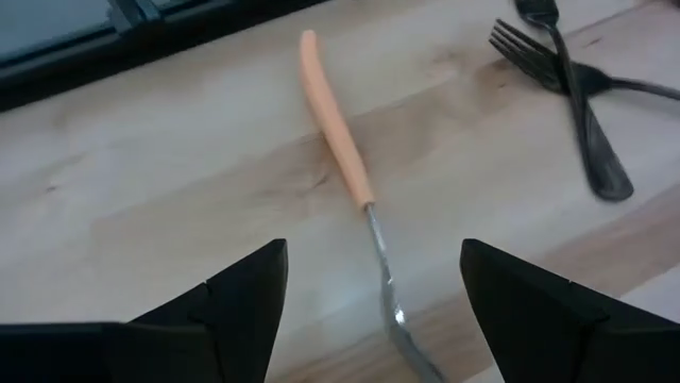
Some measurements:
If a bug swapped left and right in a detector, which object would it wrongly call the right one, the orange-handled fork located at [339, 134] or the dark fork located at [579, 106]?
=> the orange-handled fork
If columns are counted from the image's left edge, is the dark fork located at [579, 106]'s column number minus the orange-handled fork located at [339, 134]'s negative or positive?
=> positive
